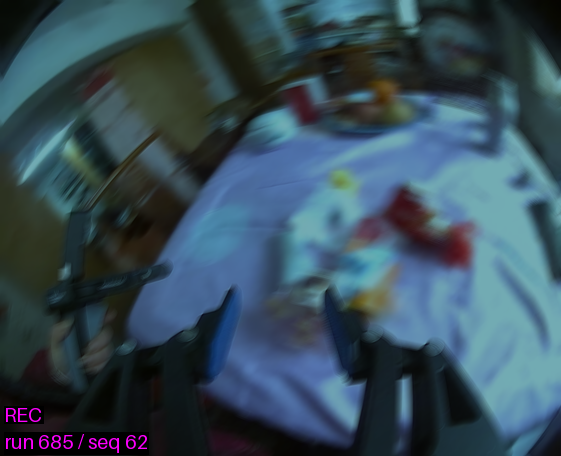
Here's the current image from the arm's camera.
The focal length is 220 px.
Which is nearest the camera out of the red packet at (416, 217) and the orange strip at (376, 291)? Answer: The orange strip
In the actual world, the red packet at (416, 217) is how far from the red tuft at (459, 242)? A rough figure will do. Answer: Around 3 inches
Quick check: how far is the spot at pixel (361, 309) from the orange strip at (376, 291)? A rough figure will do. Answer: Around 1 inch
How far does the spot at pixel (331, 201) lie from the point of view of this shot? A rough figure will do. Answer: Around 13 inches
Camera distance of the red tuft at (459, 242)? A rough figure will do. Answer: Around 8 inches
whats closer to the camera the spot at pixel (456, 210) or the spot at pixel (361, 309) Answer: The spot at pixel (361, 309)
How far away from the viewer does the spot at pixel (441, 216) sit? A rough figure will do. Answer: Around 11 inches
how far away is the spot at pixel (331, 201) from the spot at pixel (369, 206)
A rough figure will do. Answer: Around 3 inches
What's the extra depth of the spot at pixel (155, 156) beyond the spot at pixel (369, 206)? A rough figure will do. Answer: Around 48 inches
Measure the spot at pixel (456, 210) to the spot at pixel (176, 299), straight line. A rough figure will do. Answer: Around 21 inches
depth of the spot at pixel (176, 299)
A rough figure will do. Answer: Around 15 inches
